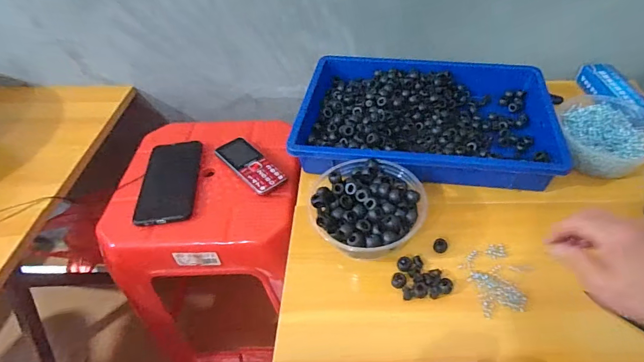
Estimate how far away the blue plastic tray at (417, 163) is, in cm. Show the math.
Opposite edges: (290, 133), (570, 153)
Real size parallel to the image plane ≈ 41.9 cm
Apparent size = √((570 - 290)² + (153 - 133)²) = 281 px
Focal length ≈ 370 px
Distance = focal length × real size / apparent size = 370 × 41.9 / 281 = 55.2 cm
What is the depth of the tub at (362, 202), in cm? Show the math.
Opposite edges: (309, 208), (427, 208)
Real size parallel to the image plane ≈ 14.0 cm
Apparent size = 427 - 309 = 118 px
Distance = focal length × real size / apparent size = 370 × 14.0 / 118 = 43.9 cm
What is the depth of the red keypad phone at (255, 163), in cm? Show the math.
Opposite edges: (227, 142), (276, 189)
Real size parallel to the image plane ≈ 10.5 cm
Apparent size = √((276 - 227)² + (189 - 142)²) = 68 px
Distance = focal length × real size / apparent size = 370 × 10.5 / 68 = 57.1 cm
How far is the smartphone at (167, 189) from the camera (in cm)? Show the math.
Opposite edges: (174, 143), (162, 225)
Real size parallel to the image plane ≈ 12.3 cm
Apparent size = √((174 - 162)² + (225 - 143)²) = 83 px
Distance = focal length × real size / apparent size = 370 × 12.3 / 83 = 54.8 cm
